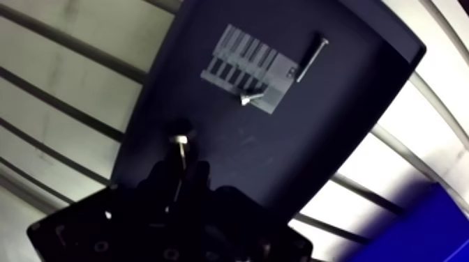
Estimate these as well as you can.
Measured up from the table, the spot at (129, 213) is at eighty-four millimetres.
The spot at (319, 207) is zero millimetres above the table.
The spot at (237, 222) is eighty millimetres above the table.
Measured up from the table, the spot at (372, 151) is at zero millimetres.
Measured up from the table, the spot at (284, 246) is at ninety-eight millimetres.
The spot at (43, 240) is one hundred five millimetres above the table.
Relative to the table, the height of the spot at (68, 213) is eighty-five millimetres.
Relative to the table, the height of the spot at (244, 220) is eighty-one millimetres.
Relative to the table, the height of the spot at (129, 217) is eighty-seven millimetres.
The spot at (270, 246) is ninety-seven millimetres above the table.
